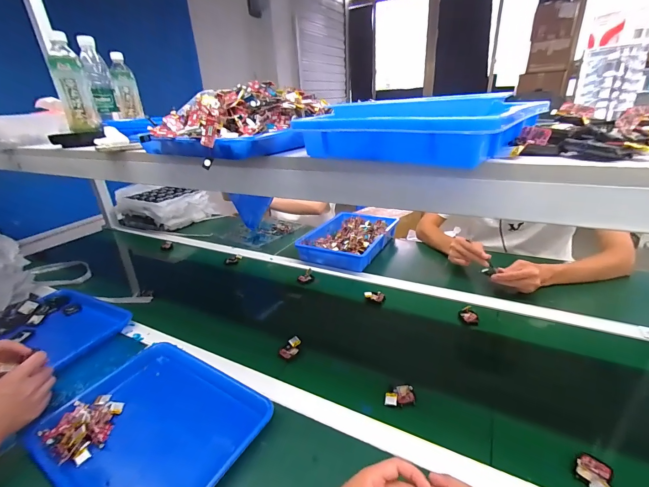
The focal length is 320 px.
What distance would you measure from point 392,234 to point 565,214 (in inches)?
32.55

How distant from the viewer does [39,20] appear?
1.009 metres

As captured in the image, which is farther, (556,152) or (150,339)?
(150,339)

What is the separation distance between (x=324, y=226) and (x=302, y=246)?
7.93 inches

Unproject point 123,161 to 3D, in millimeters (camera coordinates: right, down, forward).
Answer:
(-343, -140, 544)

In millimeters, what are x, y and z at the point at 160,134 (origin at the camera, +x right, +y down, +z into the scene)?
(-202, -133, 390)

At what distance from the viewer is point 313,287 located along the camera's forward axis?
3.009 ft

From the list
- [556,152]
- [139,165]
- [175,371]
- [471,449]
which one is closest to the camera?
[556,152]

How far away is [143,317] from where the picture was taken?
0.857 meters

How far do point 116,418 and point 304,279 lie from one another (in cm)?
50.9

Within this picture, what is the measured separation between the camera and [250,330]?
1.048m

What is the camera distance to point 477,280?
92.8 centimetres

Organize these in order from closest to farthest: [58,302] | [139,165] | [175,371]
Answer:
[139,165], [175,371], [58,302]

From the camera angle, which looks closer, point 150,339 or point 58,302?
point 150,339

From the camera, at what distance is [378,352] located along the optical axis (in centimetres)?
80.3

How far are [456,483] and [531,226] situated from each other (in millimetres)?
880

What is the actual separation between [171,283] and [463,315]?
1.288 meters

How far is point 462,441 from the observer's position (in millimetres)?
479

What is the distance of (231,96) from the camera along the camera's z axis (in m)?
0.461

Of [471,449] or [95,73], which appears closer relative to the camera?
[471,449]

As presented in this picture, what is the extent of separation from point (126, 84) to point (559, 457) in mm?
1225

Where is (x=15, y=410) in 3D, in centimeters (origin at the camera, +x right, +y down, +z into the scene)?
(-45.5, 24.6, 46.9)

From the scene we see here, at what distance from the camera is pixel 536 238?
1018 millimetres
